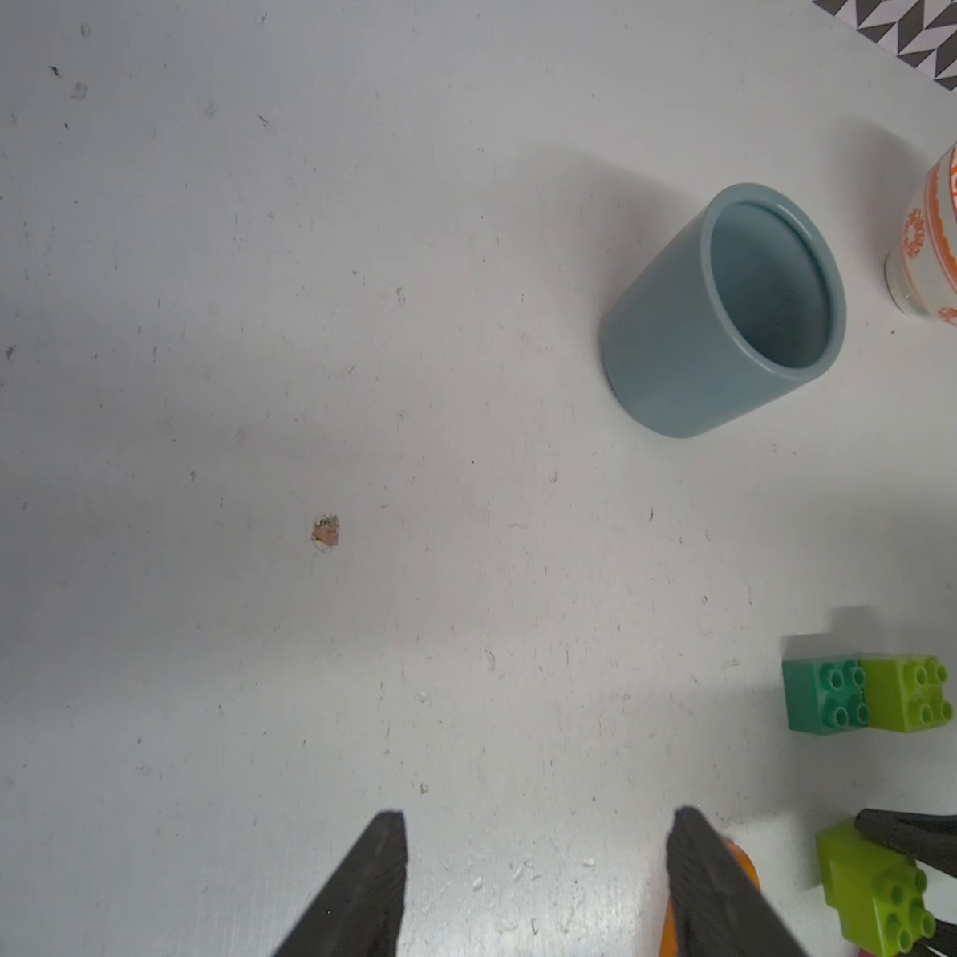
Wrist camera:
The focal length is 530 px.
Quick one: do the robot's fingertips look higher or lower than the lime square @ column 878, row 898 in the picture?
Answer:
higher
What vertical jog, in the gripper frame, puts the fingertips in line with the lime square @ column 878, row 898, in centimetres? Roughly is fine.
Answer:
15 down
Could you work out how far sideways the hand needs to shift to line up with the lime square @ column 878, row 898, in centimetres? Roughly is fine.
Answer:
16 to the right
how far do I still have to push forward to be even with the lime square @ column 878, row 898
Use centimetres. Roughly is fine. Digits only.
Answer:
7
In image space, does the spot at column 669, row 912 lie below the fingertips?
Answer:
yes
